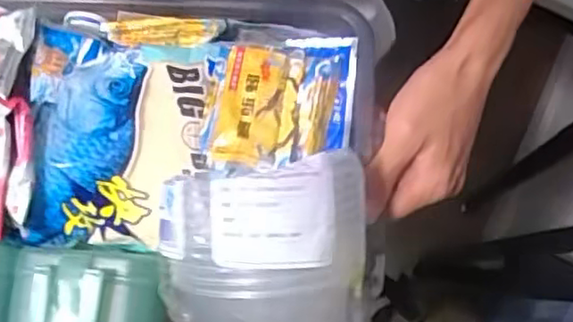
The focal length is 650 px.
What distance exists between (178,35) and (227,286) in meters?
0.202

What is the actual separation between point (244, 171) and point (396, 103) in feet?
0.372

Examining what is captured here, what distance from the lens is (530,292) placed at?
1.120 meters

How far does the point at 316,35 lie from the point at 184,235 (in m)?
0.192

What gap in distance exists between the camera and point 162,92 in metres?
0.463

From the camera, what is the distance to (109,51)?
47.7 centimetres

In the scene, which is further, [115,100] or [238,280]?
[115,100]

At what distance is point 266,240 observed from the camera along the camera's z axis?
1.145 ft

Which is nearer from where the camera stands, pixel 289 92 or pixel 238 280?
pixel 238 280

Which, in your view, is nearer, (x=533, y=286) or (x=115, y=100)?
(x=115, y=100)

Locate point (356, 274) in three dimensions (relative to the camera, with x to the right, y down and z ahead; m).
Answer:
(0.040, 0.066, 0.391)

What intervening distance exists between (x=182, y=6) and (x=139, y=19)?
48 mm

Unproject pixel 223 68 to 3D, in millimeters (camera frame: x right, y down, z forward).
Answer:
(-45, -67, 464)

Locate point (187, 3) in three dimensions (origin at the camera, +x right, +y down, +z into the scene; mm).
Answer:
(-79, -127, 512)

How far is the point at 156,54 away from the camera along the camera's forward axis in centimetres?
47.9

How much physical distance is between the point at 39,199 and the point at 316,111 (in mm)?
203

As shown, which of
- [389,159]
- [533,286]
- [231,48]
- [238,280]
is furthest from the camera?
[533,286]

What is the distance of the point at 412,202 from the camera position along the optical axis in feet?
1.411

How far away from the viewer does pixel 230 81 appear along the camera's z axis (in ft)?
1.507

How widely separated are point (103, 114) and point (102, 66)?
0.039 metres

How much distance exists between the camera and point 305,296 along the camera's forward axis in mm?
376

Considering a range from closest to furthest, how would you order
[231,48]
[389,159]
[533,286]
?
1. [389,159]
2. [231,48]
3. [533,286]

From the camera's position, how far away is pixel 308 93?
1.506ft
